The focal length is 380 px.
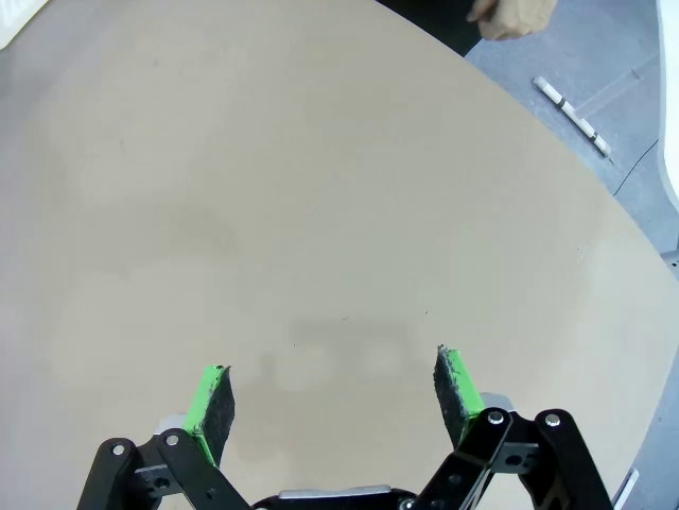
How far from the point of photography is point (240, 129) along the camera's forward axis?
28.3 centimetres

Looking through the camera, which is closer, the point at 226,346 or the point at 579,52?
the point at 226,346

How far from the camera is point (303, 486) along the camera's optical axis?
0.25m

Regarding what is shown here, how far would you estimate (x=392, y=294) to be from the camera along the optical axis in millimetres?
284

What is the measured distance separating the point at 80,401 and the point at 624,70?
232.8 centimetres

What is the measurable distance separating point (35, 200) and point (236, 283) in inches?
7.62

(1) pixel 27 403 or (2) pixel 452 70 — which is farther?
(2) pixel 452 70

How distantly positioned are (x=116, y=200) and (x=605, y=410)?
0.50 m

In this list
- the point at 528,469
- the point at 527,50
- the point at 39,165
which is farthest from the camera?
the point at 527,50

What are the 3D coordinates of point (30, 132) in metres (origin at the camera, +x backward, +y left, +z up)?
(-0.248, 0.281, 0.117)

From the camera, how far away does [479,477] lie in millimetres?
71

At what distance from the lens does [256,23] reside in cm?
30.1

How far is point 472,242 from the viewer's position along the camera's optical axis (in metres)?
0.30

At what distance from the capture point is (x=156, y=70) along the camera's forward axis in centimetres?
27.8

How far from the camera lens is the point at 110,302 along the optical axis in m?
0.24

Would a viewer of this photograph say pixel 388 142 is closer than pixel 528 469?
No

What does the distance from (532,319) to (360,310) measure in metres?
0.16

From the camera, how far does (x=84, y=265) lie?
9.61 inches

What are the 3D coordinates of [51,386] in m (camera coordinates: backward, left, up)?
(-0.223, 0.224, -0.097)

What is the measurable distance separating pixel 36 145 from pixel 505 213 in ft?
1.40

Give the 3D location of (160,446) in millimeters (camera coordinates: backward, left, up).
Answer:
(-85, 48, -49)

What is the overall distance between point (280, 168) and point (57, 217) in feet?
0.62

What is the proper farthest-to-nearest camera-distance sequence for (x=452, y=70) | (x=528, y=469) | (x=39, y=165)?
(x=452, y=70)
(x=39, y=165)
(x=528, y=469)
